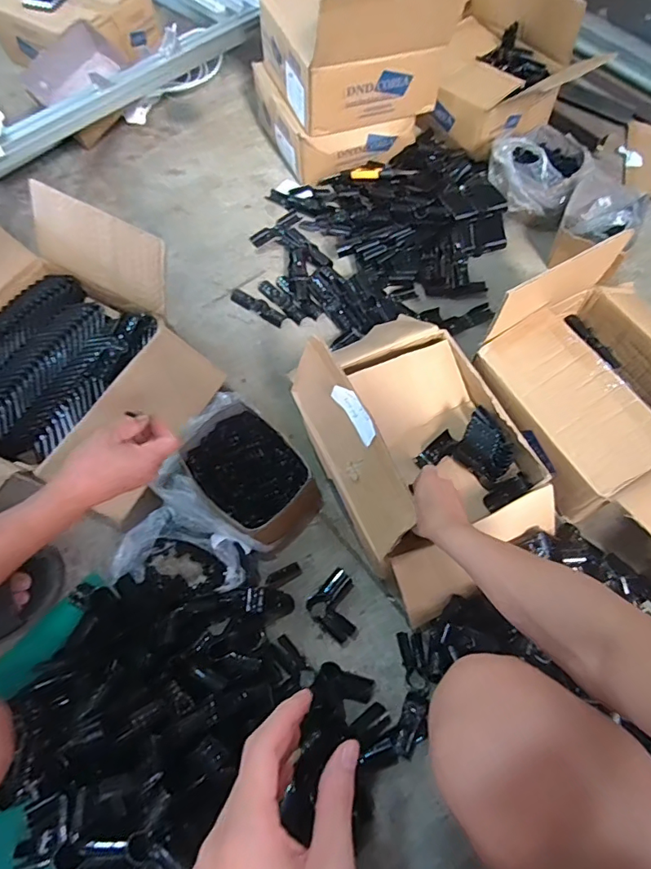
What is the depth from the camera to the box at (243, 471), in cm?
81.5
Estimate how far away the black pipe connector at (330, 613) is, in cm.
76.1
